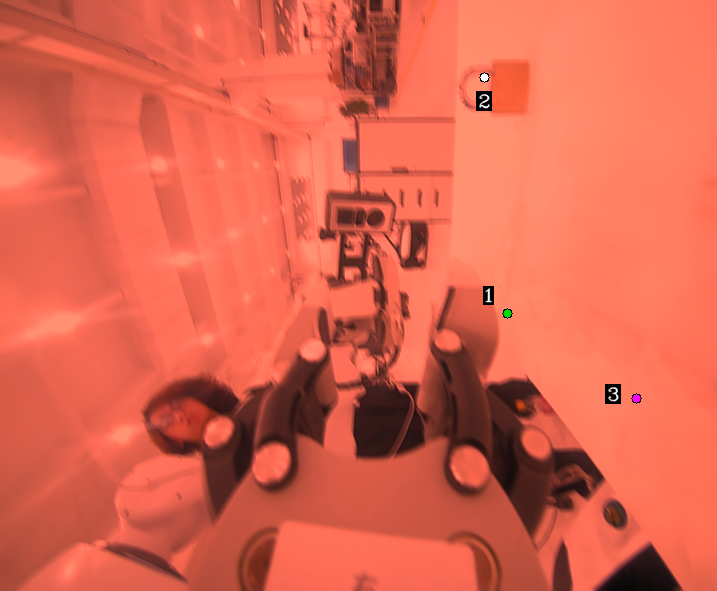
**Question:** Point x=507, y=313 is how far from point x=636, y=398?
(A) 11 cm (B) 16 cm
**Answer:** (B)

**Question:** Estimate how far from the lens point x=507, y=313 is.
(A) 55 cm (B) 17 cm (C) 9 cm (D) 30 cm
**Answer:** (D)

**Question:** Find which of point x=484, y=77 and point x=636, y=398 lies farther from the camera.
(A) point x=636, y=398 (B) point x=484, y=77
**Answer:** (B)

